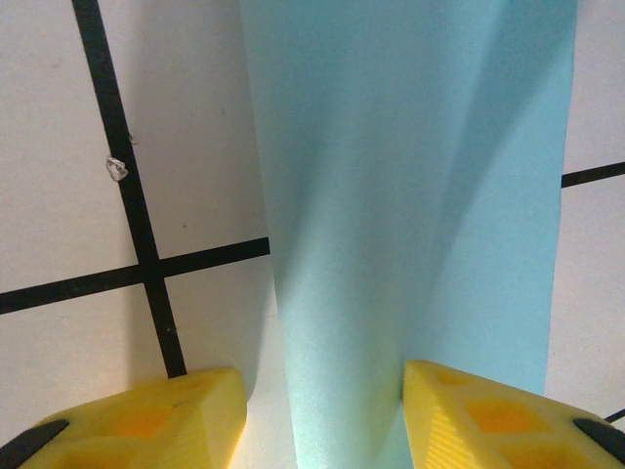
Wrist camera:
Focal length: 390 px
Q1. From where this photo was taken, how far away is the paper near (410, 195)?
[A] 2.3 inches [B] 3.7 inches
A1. [B]

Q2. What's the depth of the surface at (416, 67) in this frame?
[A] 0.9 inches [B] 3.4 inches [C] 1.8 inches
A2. [B]

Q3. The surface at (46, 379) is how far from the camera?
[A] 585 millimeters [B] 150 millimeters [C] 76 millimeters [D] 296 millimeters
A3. [C]

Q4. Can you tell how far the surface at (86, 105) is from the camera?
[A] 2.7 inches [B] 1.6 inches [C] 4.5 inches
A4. [A]

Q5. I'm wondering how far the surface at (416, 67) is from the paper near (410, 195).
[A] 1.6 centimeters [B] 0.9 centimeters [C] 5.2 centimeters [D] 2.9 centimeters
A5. [D]

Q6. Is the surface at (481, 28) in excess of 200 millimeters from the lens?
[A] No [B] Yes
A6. [A]

